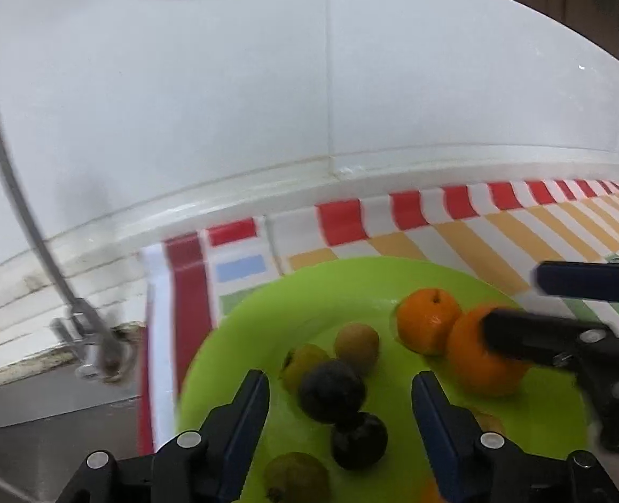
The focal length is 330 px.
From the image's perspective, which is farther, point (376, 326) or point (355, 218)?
point (355, 218)

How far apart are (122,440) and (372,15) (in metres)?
0.37

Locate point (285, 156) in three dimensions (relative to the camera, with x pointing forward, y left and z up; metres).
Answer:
(0.277, 0.022, 0.083)

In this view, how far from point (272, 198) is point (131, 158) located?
0.13 metres

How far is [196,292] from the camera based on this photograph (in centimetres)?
24.9

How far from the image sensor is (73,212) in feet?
0.76

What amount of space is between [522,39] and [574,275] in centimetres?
31.1

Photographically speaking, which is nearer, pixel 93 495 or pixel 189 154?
pixel 93 495

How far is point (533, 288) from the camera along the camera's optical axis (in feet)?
0.73

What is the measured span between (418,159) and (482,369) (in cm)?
24.0

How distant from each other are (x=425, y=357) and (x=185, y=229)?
210 millimetres

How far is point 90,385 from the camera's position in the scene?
19.8 centimetres

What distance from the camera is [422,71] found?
0.26 meters

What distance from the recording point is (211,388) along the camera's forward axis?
159 millimetres

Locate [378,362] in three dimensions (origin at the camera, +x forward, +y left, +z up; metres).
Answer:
(0.178, -0.040, -0.064)

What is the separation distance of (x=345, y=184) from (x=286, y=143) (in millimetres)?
66

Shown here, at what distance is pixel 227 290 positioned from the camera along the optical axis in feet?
0.81

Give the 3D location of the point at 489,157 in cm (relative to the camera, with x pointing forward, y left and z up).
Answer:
(33.8, -20.9, 11.9)

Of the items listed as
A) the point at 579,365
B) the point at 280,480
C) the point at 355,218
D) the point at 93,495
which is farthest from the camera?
the point at 355,218

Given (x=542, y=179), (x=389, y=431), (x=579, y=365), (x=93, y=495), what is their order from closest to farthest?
1. (x=93, y=495)
2. (x=579, y=365)
3. (x=389, y=431)
4. (x=542, y=179)

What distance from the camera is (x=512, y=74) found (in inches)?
11.10

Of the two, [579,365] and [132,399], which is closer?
[579,365]

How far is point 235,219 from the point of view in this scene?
274 mm
